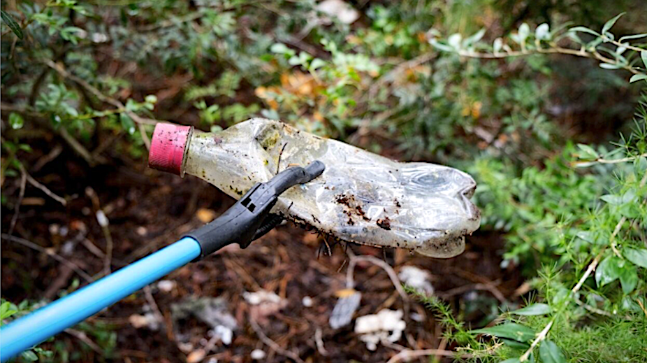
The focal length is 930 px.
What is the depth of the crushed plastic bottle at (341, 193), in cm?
56.3
